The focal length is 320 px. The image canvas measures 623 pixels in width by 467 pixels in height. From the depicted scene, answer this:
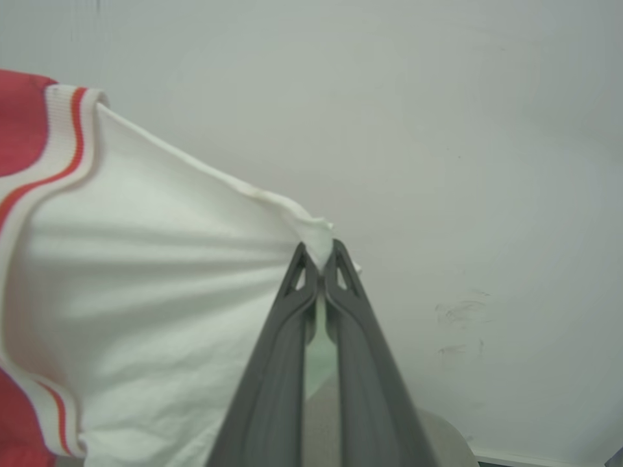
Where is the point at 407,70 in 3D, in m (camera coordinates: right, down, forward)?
(0.129, -0.219, 0.415)

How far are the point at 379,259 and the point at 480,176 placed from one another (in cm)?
20.4

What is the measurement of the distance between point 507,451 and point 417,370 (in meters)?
0.363

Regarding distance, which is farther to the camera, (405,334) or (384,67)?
(405,334)

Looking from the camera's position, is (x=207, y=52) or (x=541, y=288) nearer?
(x=207, y=52)

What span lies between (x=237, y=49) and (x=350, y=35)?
0.498 ft

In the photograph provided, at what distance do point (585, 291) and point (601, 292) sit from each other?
0.032 meters

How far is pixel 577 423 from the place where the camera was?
0.671 m

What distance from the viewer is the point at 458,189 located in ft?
1.565

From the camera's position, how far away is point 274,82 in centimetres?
43.8

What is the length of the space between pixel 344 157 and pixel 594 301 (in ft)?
1.692

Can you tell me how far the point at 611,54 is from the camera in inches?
14.87

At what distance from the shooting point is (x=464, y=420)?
0.689 meters

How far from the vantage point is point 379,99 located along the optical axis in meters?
0.434

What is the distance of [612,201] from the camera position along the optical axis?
458 millimetres

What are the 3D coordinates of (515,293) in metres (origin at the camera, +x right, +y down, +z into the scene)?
(0.360, 0.106, 0.544)

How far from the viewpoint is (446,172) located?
1.535 feet

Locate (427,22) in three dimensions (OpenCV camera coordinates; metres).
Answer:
(0.147, -0.268, 0.388)

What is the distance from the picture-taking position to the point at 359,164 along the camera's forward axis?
476 mm

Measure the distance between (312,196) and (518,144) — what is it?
1.013ft

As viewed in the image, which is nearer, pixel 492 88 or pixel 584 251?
pixel 492 88
